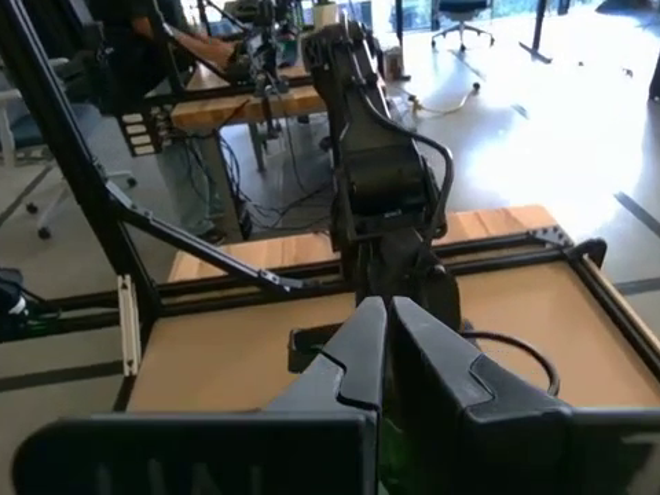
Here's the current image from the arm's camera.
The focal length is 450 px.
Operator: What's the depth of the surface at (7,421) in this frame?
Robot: approx. 1.650 meters
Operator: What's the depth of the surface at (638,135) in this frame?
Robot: approx. 2.787 meters
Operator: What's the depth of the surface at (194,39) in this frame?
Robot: approx. 1.627 meters
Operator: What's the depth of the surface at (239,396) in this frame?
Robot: approx. 0.634 meters
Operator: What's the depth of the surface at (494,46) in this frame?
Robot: approx. 4.512 meters
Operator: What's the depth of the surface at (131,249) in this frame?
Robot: approx. 0.694 meters
